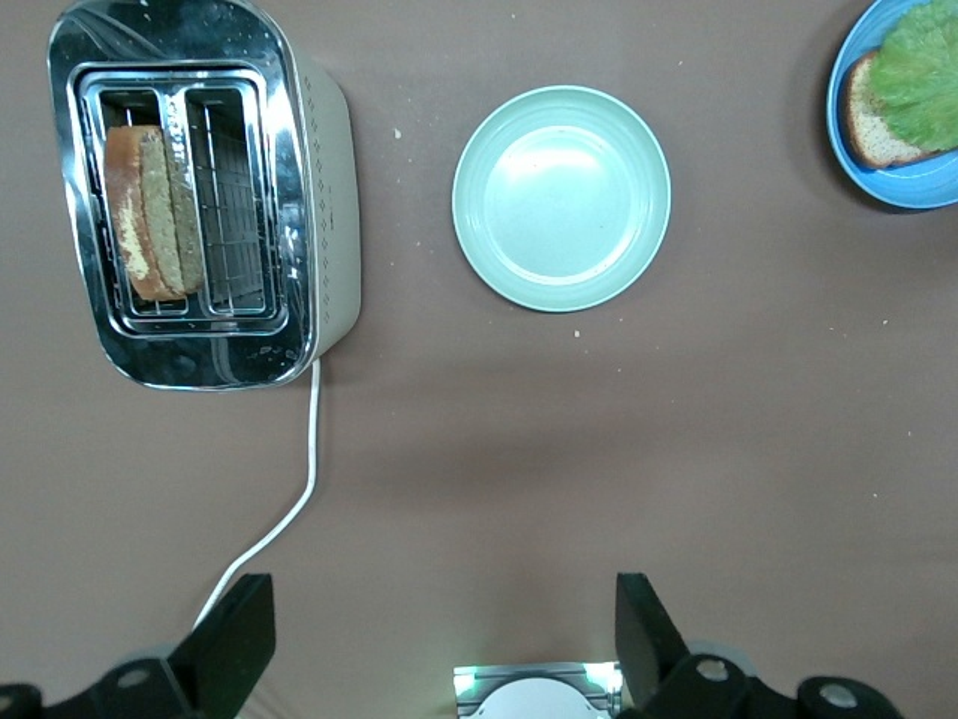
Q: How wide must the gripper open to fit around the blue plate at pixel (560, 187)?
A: Approximately 19.8 centimetres.
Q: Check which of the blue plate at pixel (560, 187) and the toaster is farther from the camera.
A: The blue plate, by depth.
